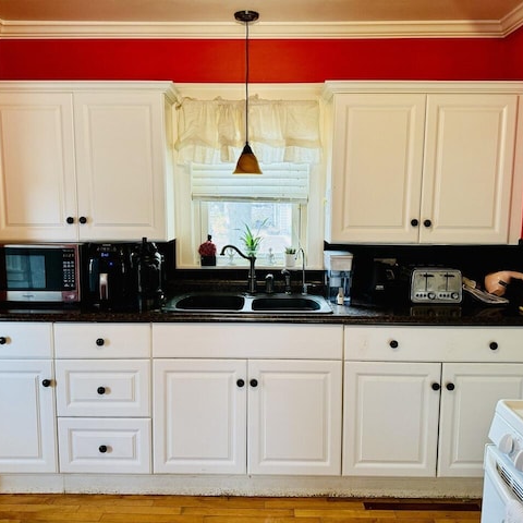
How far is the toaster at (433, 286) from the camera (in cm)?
228.5
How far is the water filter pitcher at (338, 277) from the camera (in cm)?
239.1
